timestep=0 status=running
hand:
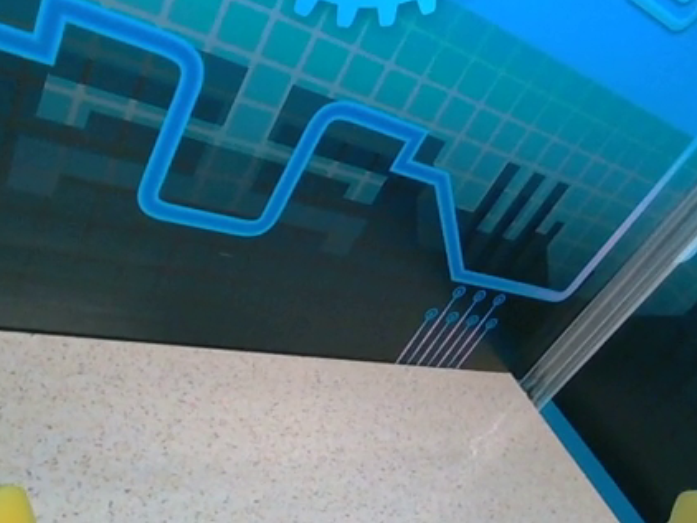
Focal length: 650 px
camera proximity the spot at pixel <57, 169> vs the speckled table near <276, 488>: The spot at pixel <57, 169>.
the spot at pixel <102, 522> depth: 18 in.
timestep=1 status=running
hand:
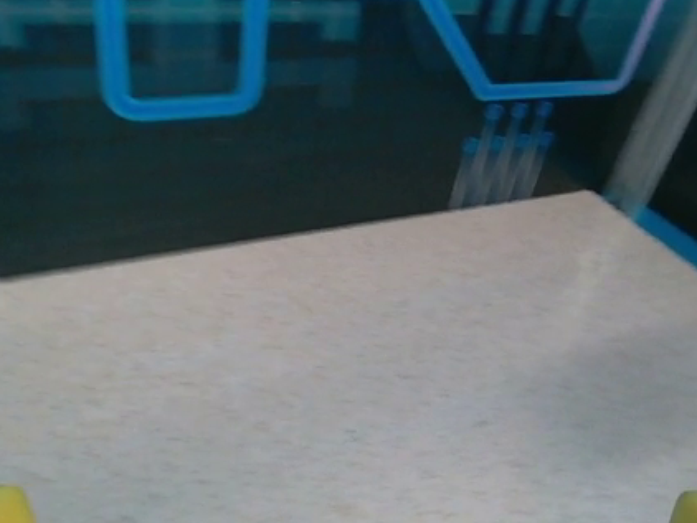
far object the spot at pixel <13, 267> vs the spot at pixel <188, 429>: The spot at pixel <13, 267>.
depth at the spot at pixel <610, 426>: 21 in.
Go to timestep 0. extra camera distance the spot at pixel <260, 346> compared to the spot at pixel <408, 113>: 5 in.
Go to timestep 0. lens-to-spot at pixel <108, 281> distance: 22 in.
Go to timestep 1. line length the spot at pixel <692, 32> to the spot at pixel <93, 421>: 30 in.
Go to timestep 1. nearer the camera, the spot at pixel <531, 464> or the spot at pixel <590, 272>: The spot at pixel <531, 464>.
